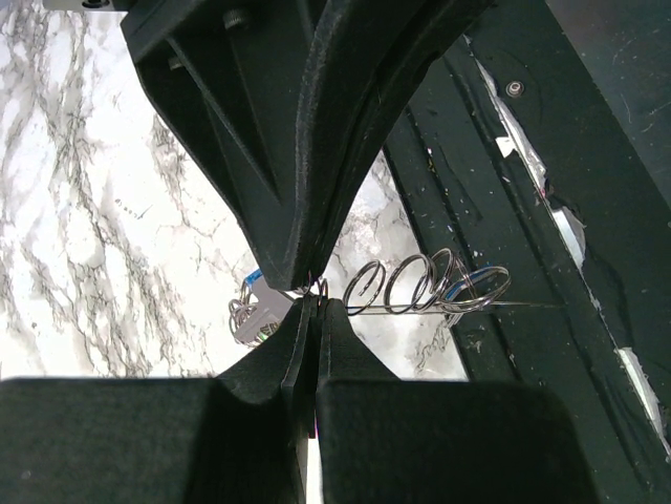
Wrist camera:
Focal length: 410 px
what is distance of the spot at pixel (314, 111) to the camera
Report lengths in centimeters.
8.0 cm.
What's the depth of the spot at pixel (457, 374) in this frame, in centimeters?
28.6 cm.
Which sits further from the lens, the spot at pixel (295, 23) or the spot at pixel (373, 274)?
The spot at pixel (373, 274).
